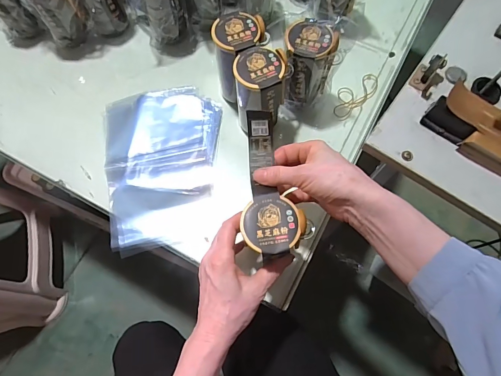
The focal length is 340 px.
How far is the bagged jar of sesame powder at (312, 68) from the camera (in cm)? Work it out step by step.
Endpoints: (309, 19), (309, 104)
True size ≈ 13.0 cm
Size in pixels = 104 - 19 = 85 px
Distance = focal length * true size / size in pixels = 340 * 13.0 / 85 = 52.0 cm
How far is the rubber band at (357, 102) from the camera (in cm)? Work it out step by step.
Endpoints: (333, 111), (377, 76)
True size ≈ 9.7 cm
Size in pixels = sqrt((377 - 333)^2 + (111 - 76)^2) = 56 px
Distance = focal length * true size / size in pixels = 340 * 9.7 / 56 = 58.9 cm
